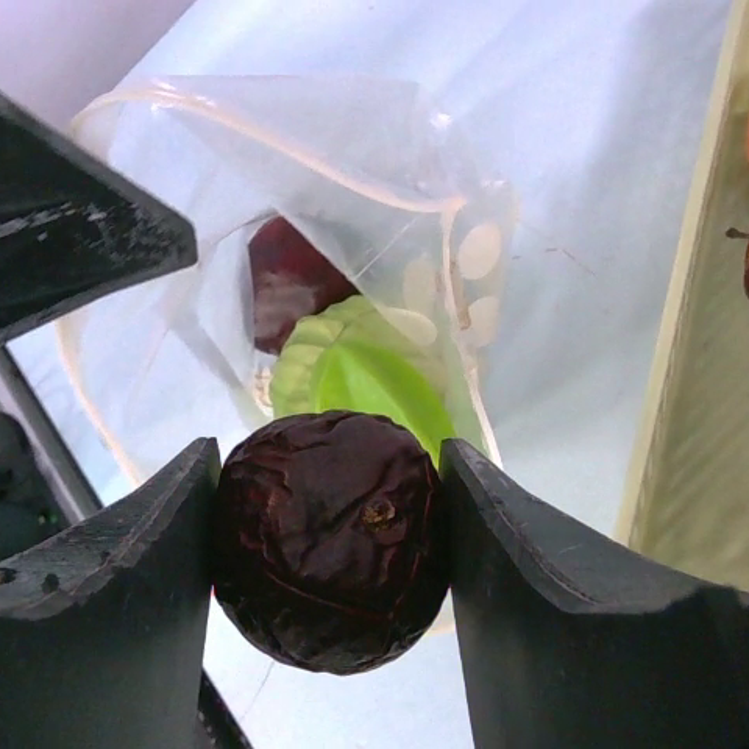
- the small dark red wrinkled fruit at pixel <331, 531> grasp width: 3.1 centimetres.
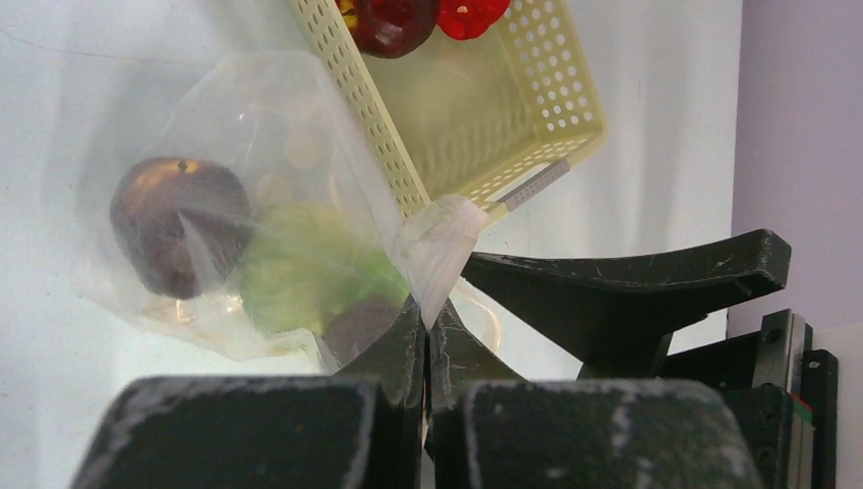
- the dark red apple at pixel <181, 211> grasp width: 8.5 centimetres.
